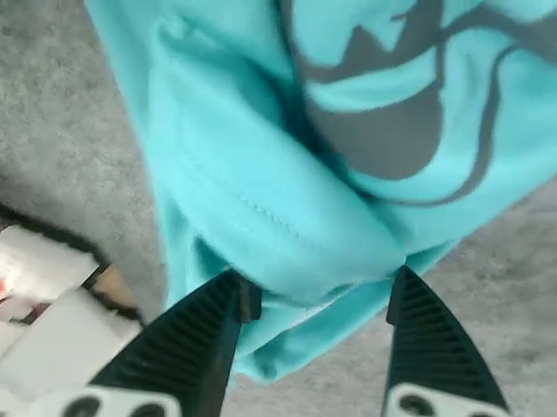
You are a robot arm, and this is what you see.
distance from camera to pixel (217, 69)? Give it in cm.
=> 12.1
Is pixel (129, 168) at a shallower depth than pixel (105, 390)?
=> nope
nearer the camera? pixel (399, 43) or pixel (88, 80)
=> pixel (399, 43)
